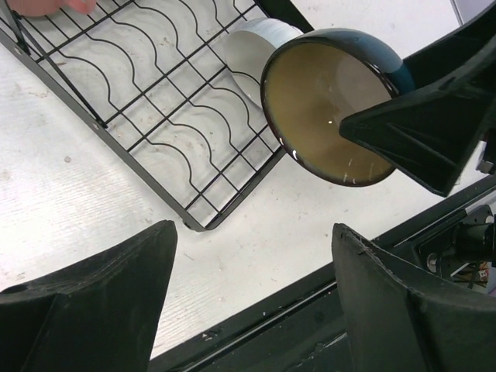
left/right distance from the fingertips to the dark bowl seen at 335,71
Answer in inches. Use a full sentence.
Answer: The side offset from the fingertips to the dark bowl seen at 335,71 works out to 2.1in to the right.
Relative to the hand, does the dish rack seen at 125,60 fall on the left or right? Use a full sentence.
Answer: From the hand's current position, the dish rack seen at 125,60 is to the left.
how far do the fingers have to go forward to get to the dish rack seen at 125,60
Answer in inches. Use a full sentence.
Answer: The axial distance from the jaws to the dish rack seen at 125,60 is 11.5in.
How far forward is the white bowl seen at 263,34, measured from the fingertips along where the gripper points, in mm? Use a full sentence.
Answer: The approach-axis offset between the TCP and the white bowl seen at 263,34 is 259mm.
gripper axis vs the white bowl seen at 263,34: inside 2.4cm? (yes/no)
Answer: no
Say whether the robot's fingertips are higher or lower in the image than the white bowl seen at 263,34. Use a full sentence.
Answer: The robot's fingertips are lower in the image.
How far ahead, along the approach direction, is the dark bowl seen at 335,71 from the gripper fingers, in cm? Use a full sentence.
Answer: In the gripper's forward direction, the gap from the tips to the dark bowl seen at 335,71 measures 12.6cm.
